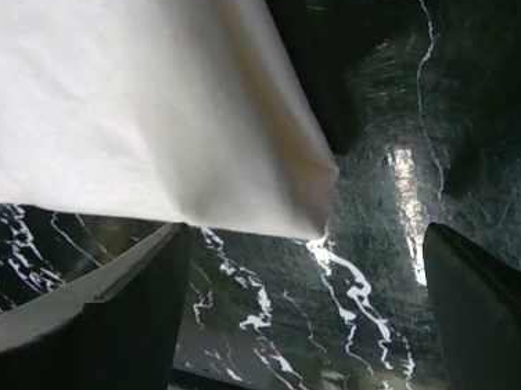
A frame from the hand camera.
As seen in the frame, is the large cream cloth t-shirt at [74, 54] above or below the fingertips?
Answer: The large cream cloth t-shirt at [74, 54] appears above the fingertips in the frame.
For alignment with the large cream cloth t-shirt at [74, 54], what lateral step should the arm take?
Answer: 5.6 centimetres to the left to line up with the large cream cloth t-shirt at [74, 54].
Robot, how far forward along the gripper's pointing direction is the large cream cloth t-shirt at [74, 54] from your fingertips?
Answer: Around 2.5 centimetres to go.
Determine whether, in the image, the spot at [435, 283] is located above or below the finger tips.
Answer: The spot at [435, 283] appears below the finger tips in the image.
